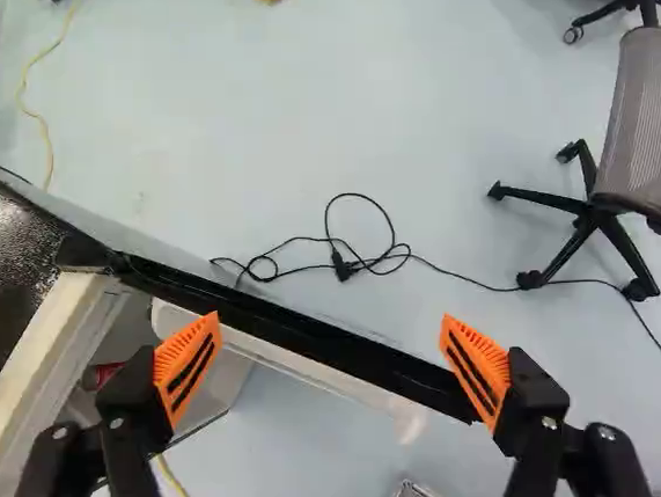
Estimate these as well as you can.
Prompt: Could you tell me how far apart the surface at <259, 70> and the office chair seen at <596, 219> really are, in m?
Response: 1.635 m

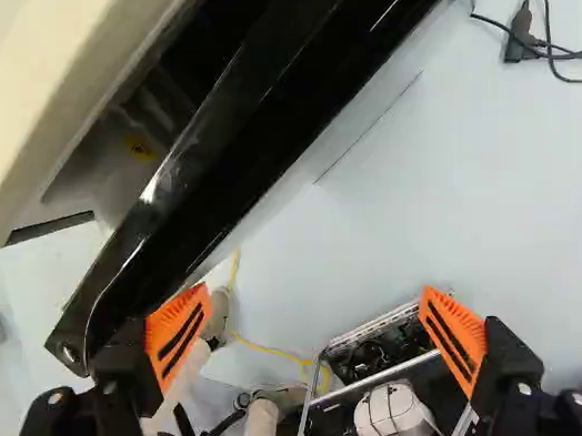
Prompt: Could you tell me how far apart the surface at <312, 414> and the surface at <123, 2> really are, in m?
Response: 0.925 m

